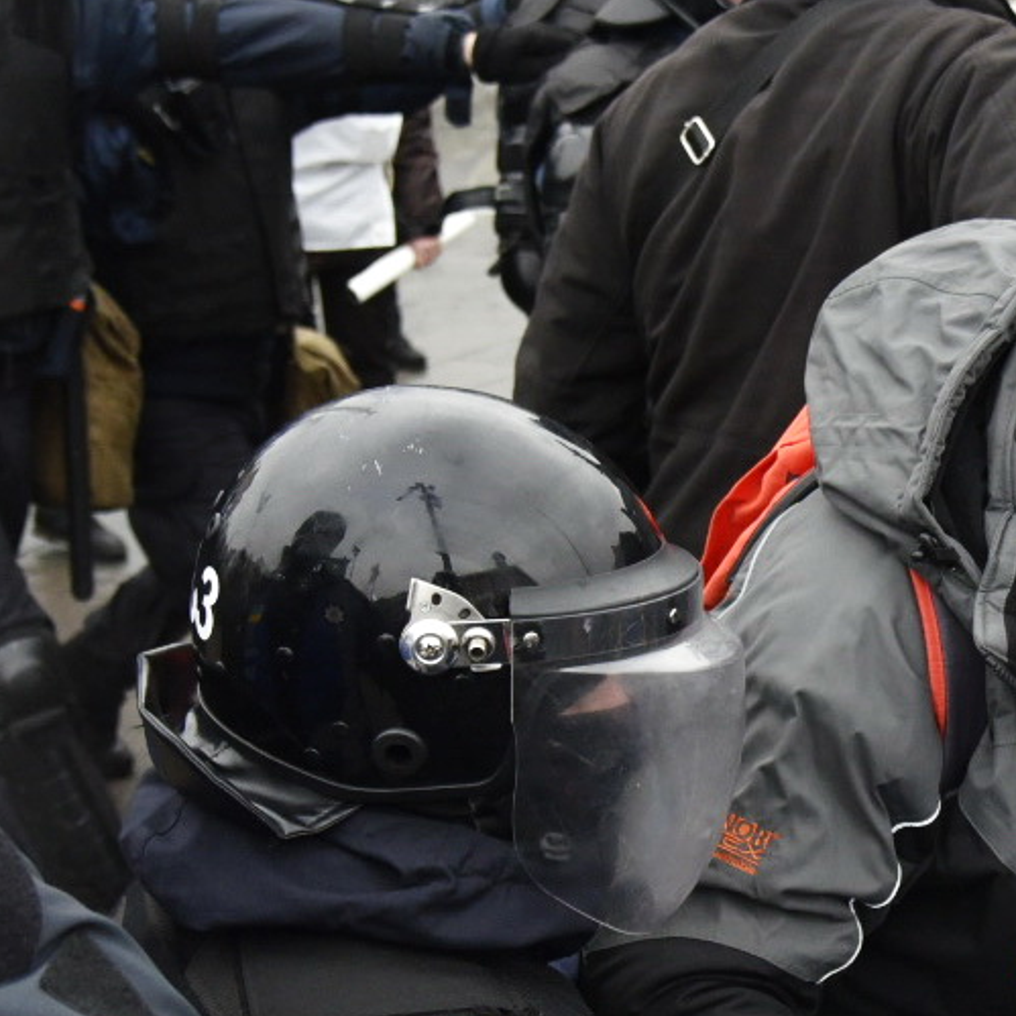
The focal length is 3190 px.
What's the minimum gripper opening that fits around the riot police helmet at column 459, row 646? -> Around 0.24 meters.
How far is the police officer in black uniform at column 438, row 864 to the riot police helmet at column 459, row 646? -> Around 0.13 meters.
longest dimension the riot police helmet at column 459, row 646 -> Around 0.34 meters.
